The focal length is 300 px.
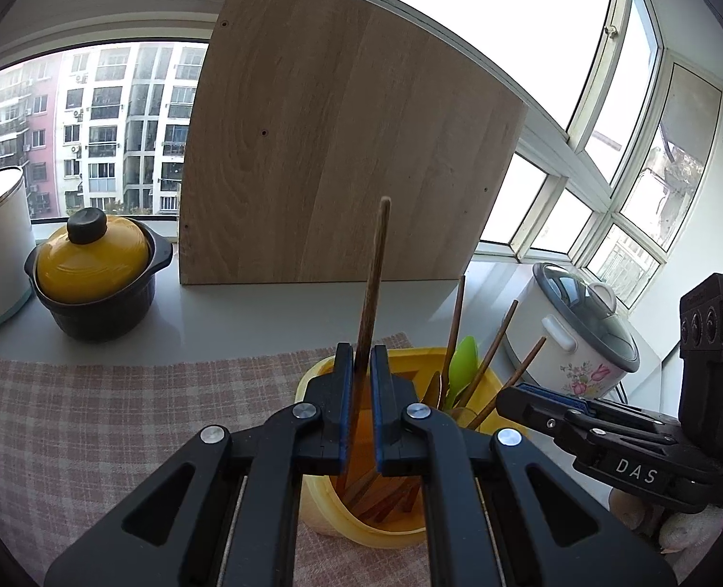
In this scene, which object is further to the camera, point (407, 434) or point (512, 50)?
point (512, 50)

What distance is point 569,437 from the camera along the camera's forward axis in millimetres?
101

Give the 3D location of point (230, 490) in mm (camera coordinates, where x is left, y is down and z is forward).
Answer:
(33, 51, 58)

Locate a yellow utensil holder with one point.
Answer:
[409, 527]

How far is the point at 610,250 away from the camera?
119.0 cm

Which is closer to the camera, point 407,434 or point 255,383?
point 407,434

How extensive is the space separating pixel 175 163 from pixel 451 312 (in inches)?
21.00

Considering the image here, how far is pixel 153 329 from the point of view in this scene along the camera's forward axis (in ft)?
0.905

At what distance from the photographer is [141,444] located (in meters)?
0.180

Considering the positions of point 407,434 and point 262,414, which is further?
point 262,414

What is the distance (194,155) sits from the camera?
10.38 inches

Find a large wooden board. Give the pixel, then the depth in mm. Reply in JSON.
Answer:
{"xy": [339, 158], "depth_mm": 350}

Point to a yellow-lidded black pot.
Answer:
[95, 278]

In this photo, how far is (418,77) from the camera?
0.318 m

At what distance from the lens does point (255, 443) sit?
6.9 cm

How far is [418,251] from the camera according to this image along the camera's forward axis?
0.518 metres

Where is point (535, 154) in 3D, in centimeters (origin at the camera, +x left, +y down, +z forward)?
(-45.5, -35.4, 60.6)

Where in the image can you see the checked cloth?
(95, 431)

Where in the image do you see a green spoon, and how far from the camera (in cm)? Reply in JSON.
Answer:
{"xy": [462, 364], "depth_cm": 19.7}

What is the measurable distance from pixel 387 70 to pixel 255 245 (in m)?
0.290

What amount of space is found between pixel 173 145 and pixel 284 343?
0.339 metres

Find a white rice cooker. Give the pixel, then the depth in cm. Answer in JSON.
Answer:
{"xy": [579, 335], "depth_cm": 32.3}

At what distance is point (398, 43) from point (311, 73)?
0.423 ft
